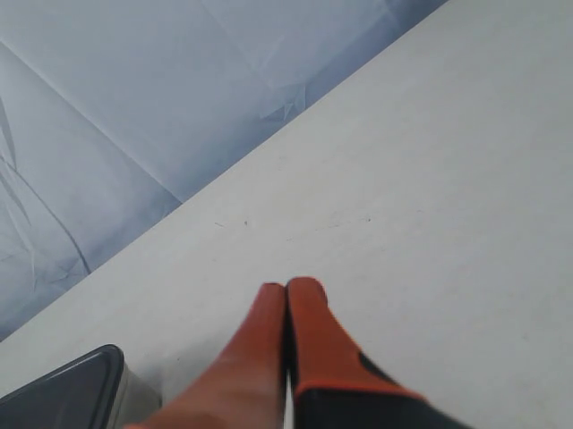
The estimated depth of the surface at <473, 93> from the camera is 0.45 m.
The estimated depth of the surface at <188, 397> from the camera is 0.07 m.
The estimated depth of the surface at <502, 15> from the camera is 0.52 m.
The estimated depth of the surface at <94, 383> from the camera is 0.36 m.
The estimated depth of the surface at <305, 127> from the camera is 0.63 m.
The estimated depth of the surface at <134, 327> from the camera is 0.52 m.
